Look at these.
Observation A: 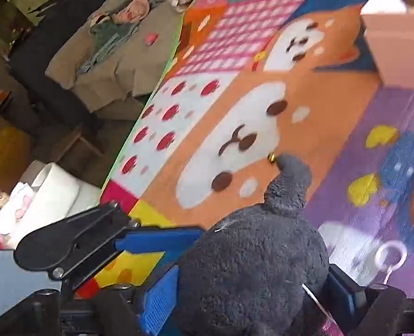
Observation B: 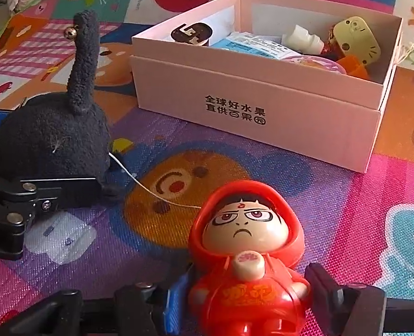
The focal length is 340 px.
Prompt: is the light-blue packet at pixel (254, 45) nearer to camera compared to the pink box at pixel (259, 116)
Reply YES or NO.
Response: NO

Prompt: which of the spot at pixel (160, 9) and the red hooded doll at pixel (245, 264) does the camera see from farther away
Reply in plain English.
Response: Out of the spot at pixel (160, 9) and the red hooded doll at pixel (245, 264), the one further from the camera is the spot at pixel (160, 9).

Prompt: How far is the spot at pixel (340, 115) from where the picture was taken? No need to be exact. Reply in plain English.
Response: The estimated depth of the spot at pixel (340, 115) from the camera is 20 cm.

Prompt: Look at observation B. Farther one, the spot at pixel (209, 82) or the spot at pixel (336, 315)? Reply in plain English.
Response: Ranking the spot at pixel (209, 82) and the spot at pixel (336, 315) by depth, the farther comes out as the spot at pixel (209, 82).

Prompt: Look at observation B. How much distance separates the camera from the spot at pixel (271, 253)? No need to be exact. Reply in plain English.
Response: Seen from the camera, the spot at pixel (271, 253) lies at a depth of 12 cm.

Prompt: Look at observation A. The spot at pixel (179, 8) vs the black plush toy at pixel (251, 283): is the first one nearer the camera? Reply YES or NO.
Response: NO

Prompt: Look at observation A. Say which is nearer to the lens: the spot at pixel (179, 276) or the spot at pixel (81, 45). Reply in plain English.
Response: In the depth comparison of the spot at pixel (179, 276) and the spot at pixel (81, 45), the closer one is the spot at pixel (179, 276).

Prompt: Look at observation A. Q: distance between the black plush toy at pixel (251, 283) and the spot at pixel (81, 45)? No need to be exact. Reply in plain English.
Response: The distance separating the black plush toy at pixel (251, 283) and the spot at pixel (81, 45) is roughly 219 cm.

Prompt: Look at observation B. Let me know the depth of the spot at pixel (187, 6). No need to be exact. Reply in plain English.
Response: The spot at pixel (187, 6) is at a depth of 48 cm.

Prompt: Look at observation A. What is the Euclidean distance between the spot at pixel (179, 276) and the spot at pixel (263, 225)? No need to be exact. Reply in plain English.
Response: The real-world distance between the spot at pixel (179, 276) and the spot at pixel (263, 225) is approximately 3 cm.

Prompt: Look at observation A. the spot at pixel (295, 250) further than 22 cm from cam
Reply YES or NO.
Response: NO

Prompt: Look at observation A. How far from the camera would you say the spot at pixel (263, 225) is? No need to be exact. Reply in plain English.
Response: The spot at pixel (263, 225) has a depth from the camera of 12 cm.

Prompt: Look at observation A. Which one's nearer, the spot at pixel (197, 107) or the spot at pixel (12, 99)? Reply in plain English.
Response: The spot at pixel (197, 107) and the spot at pixel (12, 99) differ in depth, and the closer of them is the spot at pixel (197, 107).

